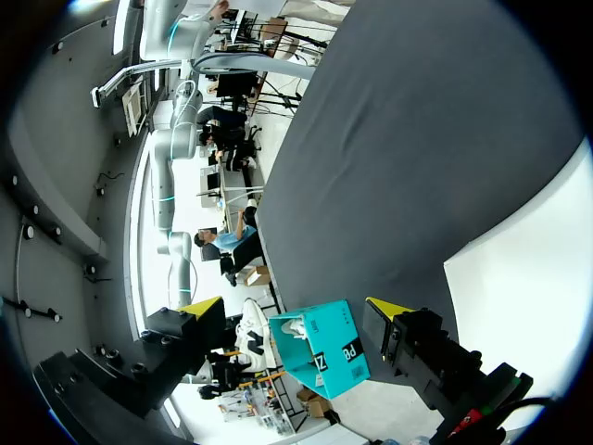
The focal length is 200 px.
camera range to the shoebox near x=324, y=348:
18.0 in
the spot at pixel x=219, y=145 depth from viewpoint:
122.2 in
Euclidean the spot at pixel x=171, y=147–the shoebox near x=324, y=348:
31.7 in
